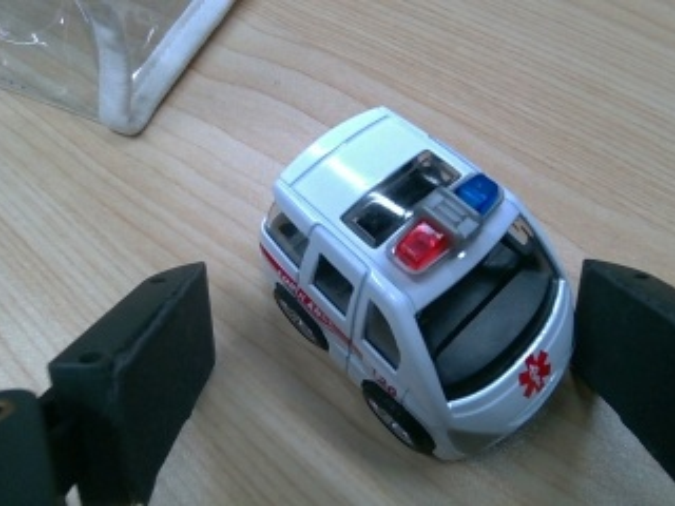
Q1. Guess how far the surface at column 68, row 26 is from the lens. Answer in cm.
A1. 15.9 centimetres or so.

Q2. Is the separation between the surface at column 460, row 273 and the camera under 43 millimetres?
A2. no

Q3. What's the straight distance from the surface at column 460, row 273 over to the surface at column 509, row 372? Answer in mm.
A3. Roughly 21 millimetres in a straight line.

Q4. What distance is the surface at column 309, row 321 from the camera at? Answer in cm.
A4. I'd say 9.2 centimetres.

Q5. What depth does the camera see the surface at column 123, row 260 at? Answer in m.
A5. That's 0.115 metres.

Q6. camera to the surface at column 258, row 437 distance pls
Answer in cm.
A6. That's 9.4 centimetres.

